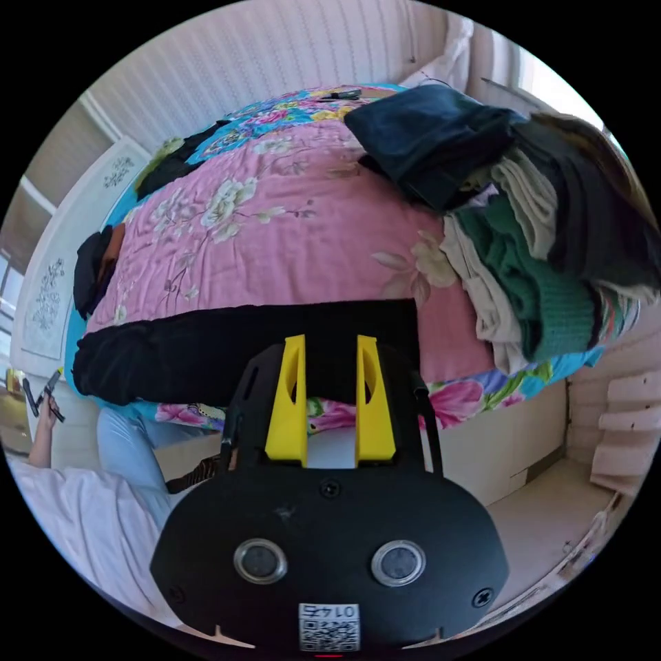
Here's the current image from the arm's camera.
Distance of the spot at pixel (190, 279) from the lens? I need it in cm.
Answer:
~27.9 cm.
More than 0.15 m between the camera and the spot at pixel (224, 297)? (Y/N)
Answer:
Y.
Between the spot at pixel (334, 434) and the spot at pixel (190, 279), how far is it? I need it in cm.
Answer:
~34.7 cm.
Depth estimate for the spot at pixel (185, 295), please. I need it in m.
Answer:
~0.273 m.
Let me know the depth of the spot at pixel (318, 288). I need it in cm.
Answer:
~23.5 cm.
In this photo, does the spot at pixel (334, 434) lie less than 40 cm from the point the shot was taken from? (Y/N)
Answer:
Y.
